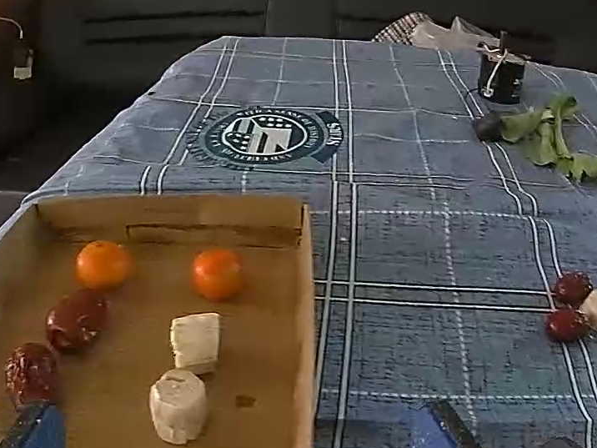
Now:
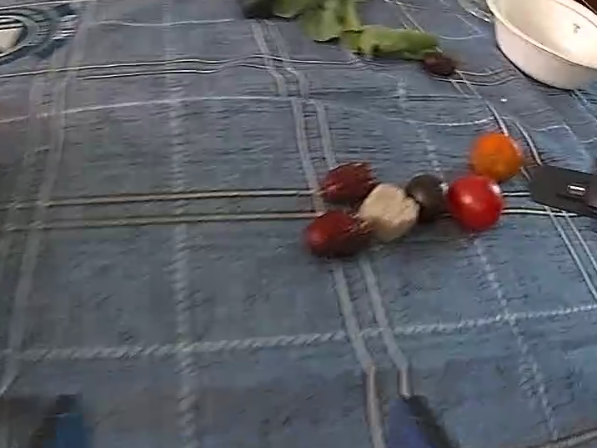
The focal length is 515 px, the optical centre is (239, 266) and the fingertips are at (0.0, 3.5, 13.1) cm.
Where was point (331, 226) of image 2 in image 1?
[562, 319]
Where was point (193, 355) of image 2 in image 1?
[475, 402]
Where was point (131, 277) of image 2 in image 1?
[426, 345]
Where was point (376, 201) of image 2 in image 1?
[592, 302]
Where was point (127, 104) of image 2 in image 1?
[407, 212]
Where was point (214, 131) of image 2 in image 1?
[474, 240]
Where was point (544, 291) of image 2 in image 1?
out of view
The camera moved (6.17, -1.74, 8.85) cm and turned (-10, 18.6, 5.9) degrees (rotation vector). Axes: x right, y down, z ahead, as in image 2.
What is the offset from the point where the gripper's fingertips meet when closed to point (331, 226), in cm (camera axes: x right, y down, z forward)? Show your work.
Match in image 1: (562, 319)
Lens distortion: too large to triangulate
Estimated depth ≈ 23.5 cm
Right of the camera = (x - centre x) * depth / focal length = (331 - 239) * 23.5 / 515 = 4.2 cm
Down from the camera = (y - centre y) * depth / focal length = (226 - 266) * 23.5 / 515 = -1.8 cm
Offset = (right, down, depth) - fingertips = (4.2, -1.8, 23.5) - (0.0, 3.5, 13.1) = (4.2, -5.3, 10.4) cm
Between the fingers? no
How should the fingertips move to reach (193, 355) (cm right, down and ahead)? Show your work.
Match in image 1: (475, 402)
Lens distortion: too large to triangulate
Estimated depth ≈ 20.0 cm
Right of the camera = (x - centre x) * depth / focal length = (193 - 239) * 20.0 / 515 = -1.8 cm
Down from the camera = (y - centre y) * depth / focal length = (355 - 266) * 20.0 / 515 = 3.5 cm
Offset = (right, down, depth) - fingertips = (-1.8, 3.5, 20.0) - (0.0, 3.5, 13.1) = (-1.8, 0.0, 6.9) cm
Between the fingers? no
